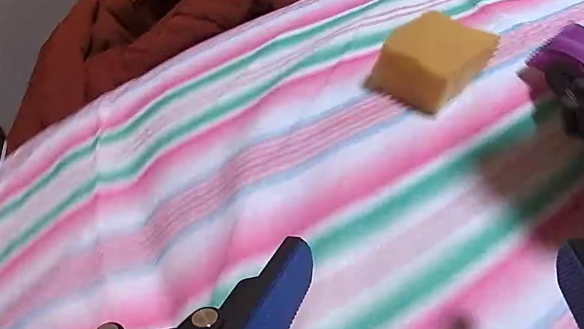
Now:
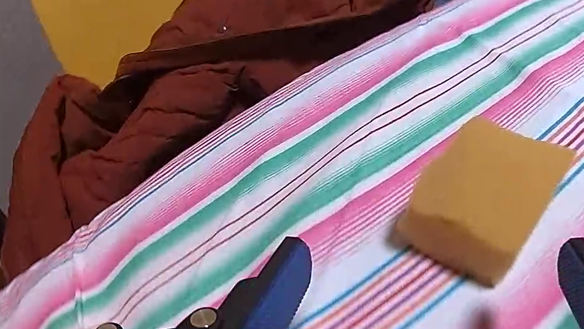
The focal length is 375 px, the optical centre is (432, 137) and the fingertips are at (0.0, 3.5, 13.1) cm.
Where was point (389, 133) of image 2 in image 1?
[374, 28]
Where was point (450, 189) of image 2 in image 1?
[409, 40]
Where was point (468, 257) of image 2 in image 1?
[417, 87]
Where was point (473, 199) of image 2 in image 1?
[424, 45]
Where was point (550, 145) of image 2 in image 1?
[481, 32]
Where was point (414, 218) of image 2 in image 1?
[384, 58]
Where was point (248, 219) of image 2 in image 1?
[261, 72]
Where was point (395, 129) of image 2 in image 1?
[378, 26]
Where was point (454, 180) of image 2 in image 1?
[412, 35]
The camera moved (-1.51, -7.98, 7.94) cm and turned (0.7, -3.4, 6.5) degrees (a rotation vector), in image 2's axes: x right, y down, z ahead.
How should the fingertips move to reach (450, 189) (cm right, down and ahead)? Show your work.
Match in image 1: (409, 40)
Lens distortion: small
With the camera's turn undone = (409, 40) rotated by (-0.7, 3.4, -6.5) degrees = (421, 47)
Disparity in y = 47 - 189 = -142 px
Pixels from centre = 47 - 137 = -90 px
Depth = (focal length × move down - pixels from centre × move ahead) / disparity = (375 × (-7.98) - (-90) × 7.94) / (-142) = (-2992.5 - (-714.6)) / (-142) = -2277.9 / (-142) = 16.0 cm
Right of the camera = (x - centre x) × depth / focal length = (450 - 432) × 16.0 / 375 = 0.8 cm
Down from the camera = (y - centre y) × depth / focal length = (189 - 137) × 16.0 / 375 = 2.2 cm
Offset = (right, down, depth) - fingertips = (0.8, 2.2, 16.0) - (0.0, 3.5, 13.1) = (0.8, -1.3, 2.9) cm
Is that point where the fingertips would close? no
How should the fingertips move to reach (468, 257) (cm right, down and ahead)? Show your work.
Match in image 1: (417, 87)
Lens distortion: small
With the camera's turn undone = (417, 87) rotated by (-0.7, 3.4, -6.5) degrees = (434, 92)
Disparity in y = 92 - 257 = -165 px
Pixels from centre = 92 - 137 = -45 px
Depth = (focal length × move down - pixels from centre × move ahead) / disparity = (375 × (-7.98) - (-45) × 7.94) / (-165) = (-2992.5 - (-357.3)) / (-165) = -2635.2 / (-165) = 16.0 cm
Right of the camera = (x - centre x) × depth / focal length = (468 - 432) × 16.0 / 375 = 1.5 cm
Down from the camera = (y - centre y) × depth / focal length = (257 - 137) × 16.0 / 375 = 5.1 cm
Offset = (right, down, depth) - fingertips = (1.5, 5.1, 16.0) - (0.0, 3.5, 13.1) = (1.5, 1.6, 2.9) cm
Is that point where the fingertips would close? no
